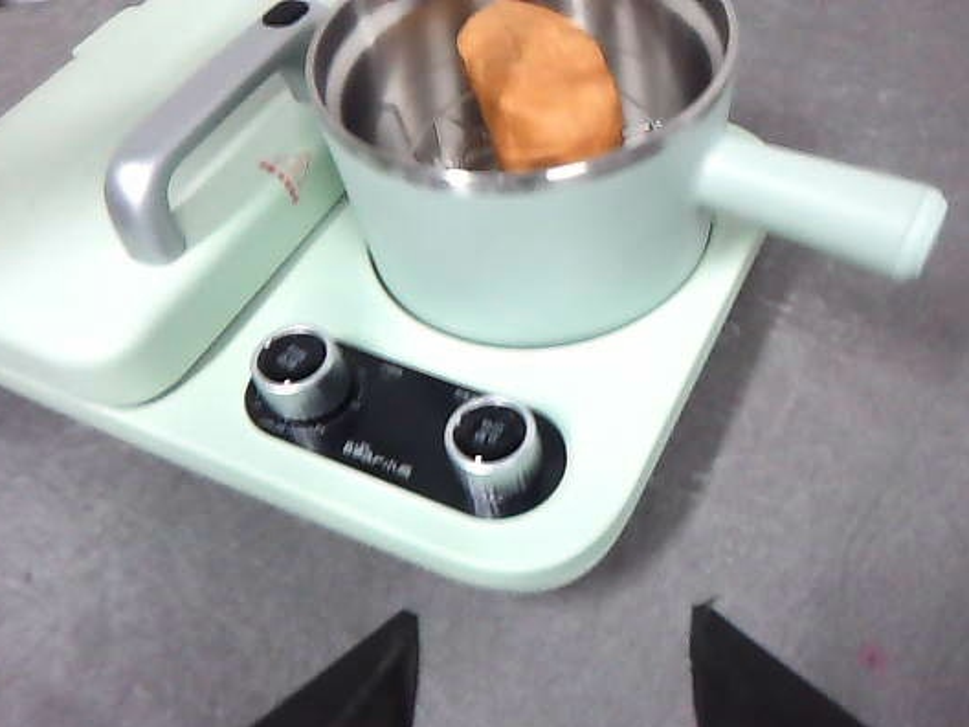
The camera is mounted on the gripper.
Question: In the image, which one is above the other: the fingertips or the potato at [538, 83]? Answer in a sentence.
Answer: In the image, the potato at [538, 83] is above the fingertips.

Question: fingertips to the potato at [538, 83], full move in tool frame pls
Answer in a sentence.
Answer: For the tool tip to get to the potato at [538, 83], move it 0.004 metres to the left, 0.083 metres up and 0.217 metres forward.

